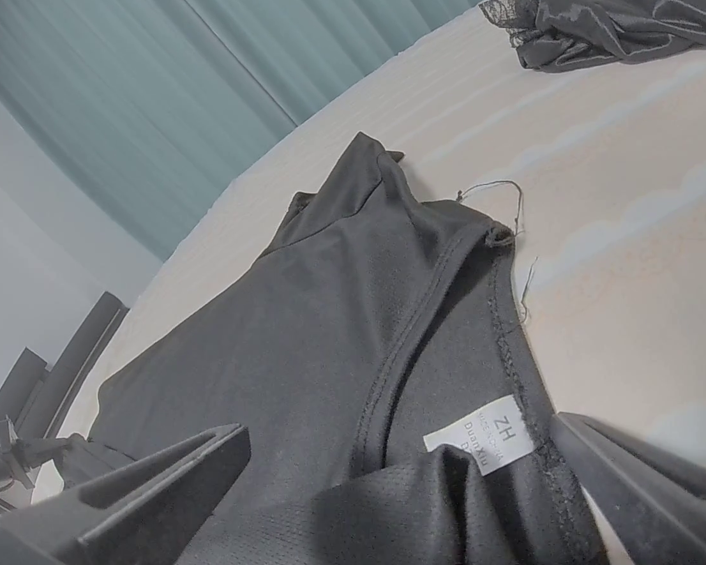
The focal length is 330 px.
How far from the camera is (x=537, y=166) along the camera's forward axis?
0.152 m

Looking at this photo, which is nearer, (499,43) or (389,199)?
(389,199)

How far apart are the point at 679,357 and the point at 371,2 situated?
1580 mm

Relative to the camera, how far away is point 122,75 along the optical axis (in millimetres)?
1421

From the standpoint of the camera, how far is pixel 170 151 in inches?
68.85

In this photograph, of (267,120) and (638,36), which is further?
(267,120)

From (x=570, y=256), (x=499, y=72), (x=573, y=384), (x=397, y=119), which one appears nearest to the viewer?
(x=573, y=384)

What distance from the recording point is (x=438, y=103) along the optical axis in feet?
1.050

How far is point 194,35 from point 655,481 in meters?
1.905

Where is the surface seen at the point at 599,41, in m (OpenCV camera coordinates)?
(0.169, -0.168, 0.157)

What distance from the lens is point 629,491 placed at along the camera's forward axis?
45 millimetres

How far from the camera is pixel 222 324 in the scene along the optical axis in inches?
11.41

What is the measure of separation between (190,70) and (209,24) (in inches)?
10.04

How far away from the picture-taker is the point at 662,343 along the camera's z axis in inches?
2.76

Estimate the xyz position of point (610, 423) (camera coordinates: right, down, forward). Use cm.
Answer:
(6.8, 3.9, 7.0)

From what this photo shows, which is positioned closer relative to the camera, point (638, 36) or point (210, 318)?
point (638, 36)

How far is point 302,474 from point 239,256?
1.139ft

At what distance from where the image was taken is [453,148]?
22.7cm

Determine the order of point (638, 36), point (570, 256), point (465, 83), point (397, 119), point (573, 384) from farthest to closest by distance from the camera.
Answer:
point (397, 119) → point (465, 83) → point (638, 36) → point (570, 256) → point (573, 384)

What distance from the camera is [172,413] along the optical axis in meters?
0.250

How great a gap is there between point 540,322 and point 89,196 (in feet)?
9.356

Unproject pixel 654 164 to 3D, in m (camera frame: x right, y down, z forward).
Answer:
(0.127, -0.049, 0.100)

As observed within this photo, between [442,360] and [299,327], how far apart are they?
0.104 meters
